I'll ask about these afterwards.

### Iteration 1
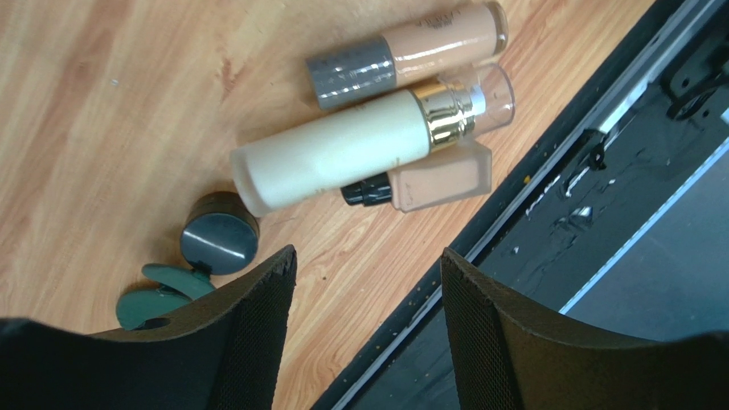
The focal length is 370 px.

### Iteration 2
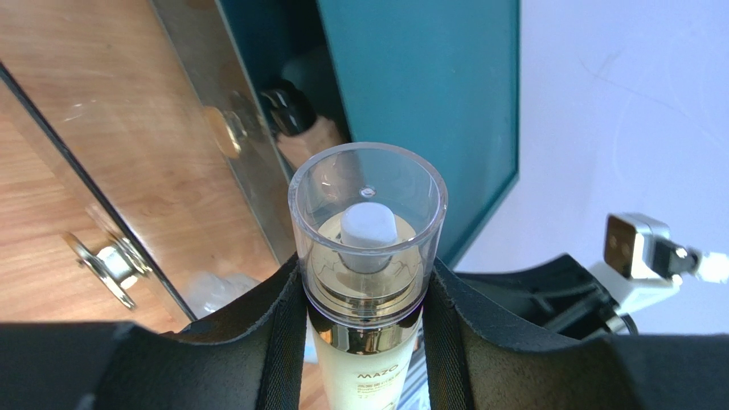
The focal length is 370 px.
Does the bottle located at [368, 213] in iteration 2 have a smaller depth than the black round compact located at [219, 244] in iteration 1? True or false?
true
